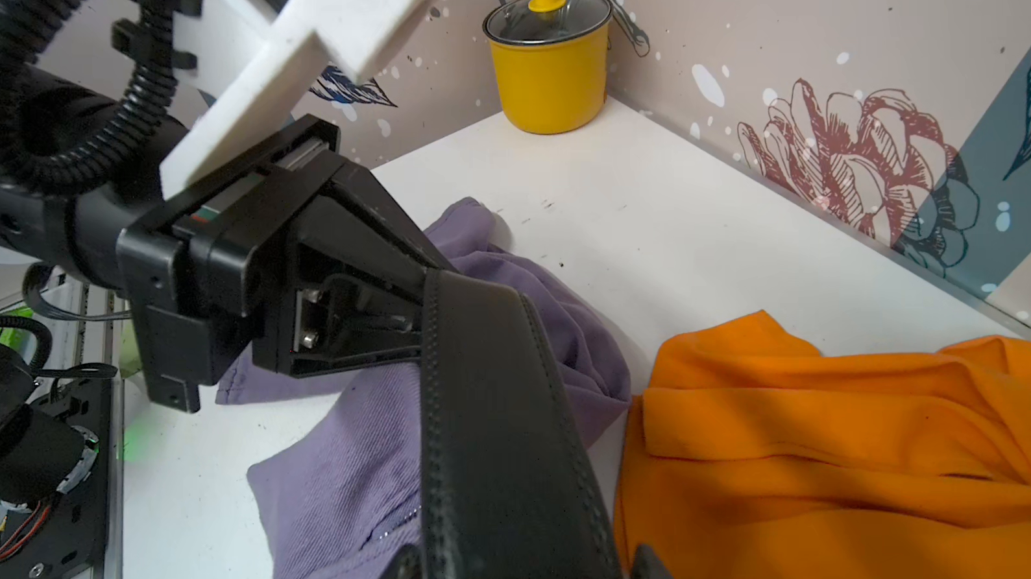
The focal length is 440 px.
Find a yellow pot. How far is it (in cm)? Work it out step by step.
Pixel: (544, 32)
Edges: (496, 70), (607, 42)
Size in the image = √((607 - 496)² + (70 - 42)²) = 114 px
Physical size ≈ 14.9 cm
Distance from the camera = focal length · physical size / size in the image = 440 · 14.9 / 114 = 57.5 cm
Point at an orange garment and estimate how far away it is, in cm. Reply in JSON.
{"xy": [894, 515], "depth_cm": 25.5}
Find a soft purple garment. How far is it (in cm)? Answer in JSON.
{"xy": [336, 491], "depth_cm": 18.1}
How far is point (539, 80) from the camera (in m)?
0.573
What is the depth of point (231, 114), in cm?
11.7
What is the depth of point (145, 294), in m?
0.117
